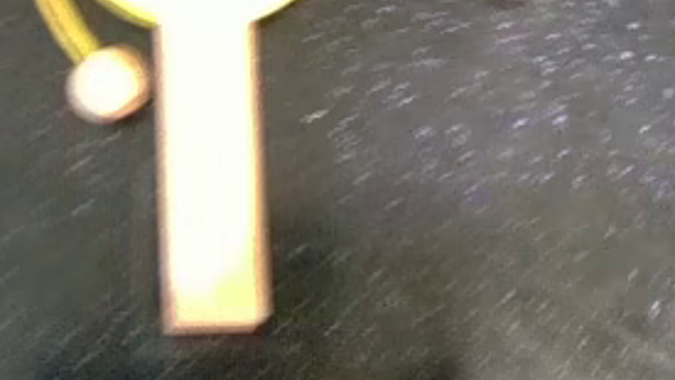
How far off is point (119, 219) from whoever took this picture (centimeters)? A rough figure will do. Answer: 14 cm
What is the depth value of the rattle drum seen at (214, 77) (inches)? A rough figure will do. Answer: 5 in
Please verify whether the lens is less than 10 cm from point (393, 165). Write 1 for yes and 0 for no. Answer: 0
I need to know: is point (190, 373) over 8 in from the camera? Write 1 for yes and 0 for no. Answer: 0
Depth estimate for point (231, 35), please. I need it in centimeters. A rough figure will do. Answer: 13 cm
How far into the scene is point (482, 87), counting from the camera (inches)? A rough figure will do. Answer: 6 in
